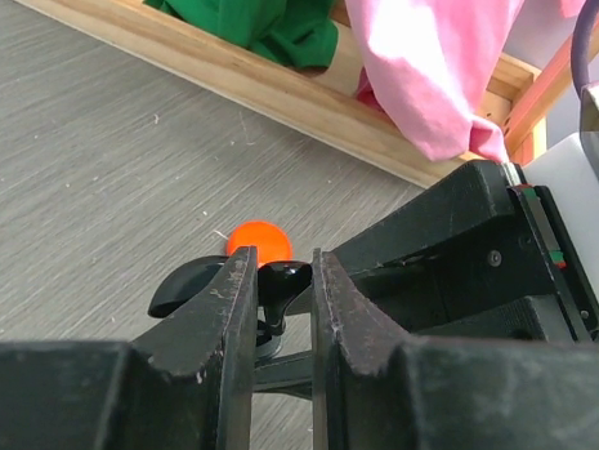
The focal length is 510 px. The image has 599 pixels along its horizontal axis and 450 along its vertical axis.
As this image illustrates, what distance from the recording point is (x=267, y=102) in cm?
48.4

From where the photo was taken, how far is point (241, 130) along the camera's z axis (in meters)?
0.475

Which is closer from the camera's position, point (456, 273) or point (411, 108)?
point (456, 273)

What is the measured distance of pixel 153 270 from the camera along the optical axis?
1.192 ft

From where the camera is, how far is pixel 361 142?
48.3 centimetres

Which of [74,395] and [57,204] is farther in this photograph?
[57,204]

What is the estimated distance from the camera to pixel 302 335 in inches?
14.46

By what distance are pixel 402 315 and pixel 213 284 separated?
0.397 ft

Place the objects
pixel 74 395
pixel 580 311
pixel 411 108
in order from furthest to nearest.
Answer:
pixel 411 108 → pixel 580 311 → pixel 74 395

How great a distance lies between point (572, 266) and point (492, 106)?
51.2 centimetres

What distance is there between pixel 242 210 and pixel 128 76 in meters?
0.184

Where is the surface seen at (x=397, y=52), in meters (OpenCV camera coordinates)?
(0.069, -0.122, 0.353)

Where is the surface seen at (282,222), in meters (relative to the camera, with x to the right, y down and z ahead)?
(-0.014, -0.002, 0.423)

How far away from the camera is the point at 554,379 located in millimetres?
34

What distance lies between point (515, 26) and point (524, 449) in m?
0.675

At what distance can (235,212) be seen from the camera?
0.415 m

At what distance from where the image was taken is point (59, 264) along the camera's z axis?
34.5 cm

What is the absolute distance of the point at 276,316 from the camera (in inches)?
6.17

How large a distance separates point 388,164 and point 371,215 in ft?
0.214

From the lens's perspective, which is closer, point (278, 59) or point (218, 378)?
point (218, 378)

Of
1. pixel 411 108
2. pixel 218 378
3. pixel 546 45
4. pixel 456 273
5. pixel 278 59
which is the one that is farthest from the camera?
pixel 546 45

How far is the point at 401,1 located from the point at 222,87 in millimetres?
205

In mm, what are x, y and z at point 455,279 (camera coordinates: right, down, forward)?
(58, 20, 190)
